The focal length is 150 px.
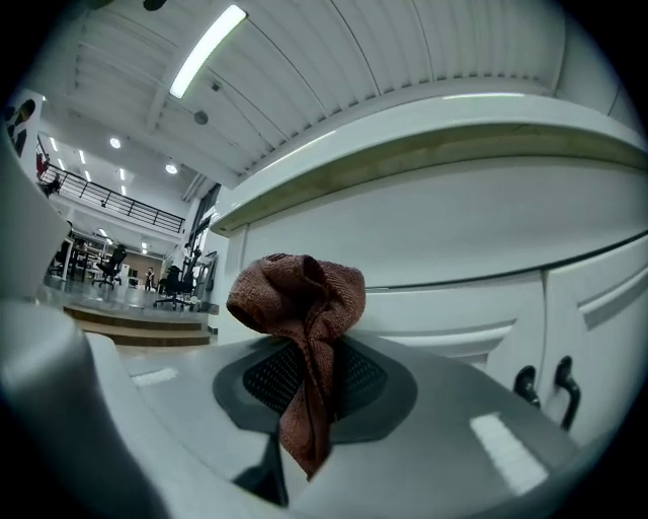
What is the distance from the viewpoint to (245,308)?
0.077 metres

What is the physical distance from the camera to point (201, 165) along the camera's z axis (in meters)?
2.072

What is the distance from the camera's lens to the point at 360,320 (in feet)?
0.351

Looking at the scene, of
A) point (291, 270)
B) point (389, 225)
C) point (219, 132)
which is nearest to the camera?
point (291, 270)

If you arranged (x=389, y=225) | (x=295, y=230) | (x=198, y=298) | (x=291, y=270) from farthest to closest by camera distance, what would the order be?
(x=198, y=298) > (x=295, y=230) > (x=389, y=225) > (x=291, y=270)

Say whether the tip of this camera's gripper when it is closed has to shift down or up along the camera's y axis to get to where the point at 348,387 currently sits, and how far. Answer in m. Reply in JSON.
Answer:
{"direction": "down", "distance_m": 0.026}

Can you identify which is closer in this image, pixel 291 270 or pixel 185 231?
pixel 291 270

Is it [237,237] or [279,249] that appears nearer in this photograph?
[279,249]

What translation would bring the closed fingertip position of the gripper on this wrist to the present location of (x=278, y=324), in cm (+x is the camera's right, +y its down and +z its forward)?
(-2.0, -1.1, -2.1)

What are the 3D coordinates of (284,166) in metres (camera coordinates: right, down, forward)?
(-0.042, -0.094, 0.148)

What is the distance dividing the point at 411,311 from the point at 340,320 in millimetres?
49

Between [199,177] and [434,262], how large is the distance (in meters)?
6.228

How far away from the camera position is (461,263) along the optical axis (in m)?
0.083

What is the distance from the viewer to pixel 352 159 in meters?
0.112

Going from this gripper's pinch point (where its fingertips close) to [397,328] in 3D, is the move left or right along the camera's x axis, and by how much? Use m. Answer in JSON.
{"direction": "right", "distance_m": 0.058}

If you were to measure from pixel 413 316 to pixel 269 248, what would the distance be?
0.155m

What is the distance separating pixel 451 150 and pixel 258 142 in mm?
2839

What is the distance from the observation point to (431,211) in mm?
99

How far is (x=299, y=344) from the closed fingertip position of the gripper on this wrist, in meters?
0.025

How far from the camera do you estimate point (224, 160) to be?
227.7cm

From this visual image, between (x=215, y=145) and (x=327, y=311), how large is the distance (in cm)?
315.5

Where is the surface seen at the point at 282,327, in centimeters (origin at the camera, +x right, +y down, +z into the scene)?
(-2.5, 4.4, 8.5)

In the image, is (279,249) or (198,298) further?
(198,298)

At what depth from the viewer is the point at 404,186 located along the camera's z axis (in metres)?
0.113

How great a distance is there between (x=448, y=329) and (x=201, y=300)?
3133 millimetres

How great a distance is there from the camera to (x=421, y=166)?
105 millimetres

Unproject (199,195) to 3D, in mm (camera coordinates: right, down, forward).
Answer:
(-4765, -2302, 4738)
